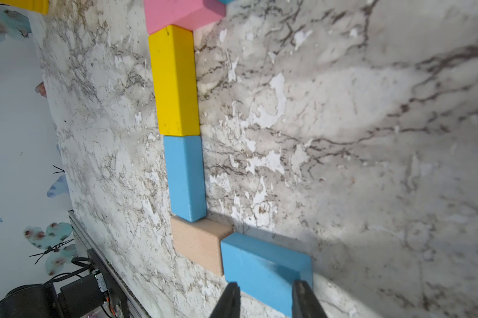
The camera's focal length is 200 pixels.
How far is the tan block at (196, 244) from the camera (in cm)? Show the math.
Actual size ≈ 3.2 cm
Edge pixels: (193, 261), (203, 218)
Size in pixels = sqrt((203 - 193)^2 + (261 - 218)^2) = 44 px
Depth = focal length * actual size / size in pixels = 200 * 3.2 / 44 = 14.5 cm
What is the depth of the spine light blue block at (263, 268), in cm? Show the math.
Actual size ≈ 3.3 cm
Edge pixels: (250, 295), (276, 245)
Size in pixels = sqrt((276 - 250)^2 + (295 - 245)^2) = 56 px
Depth = focal length * actual size / size in pixels = 200 * 3.3 / 56 = 11.8 cm
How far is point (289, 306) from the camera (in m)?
0.105
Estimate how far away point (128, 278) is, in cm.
34.1
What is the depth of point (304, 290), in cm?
8.7
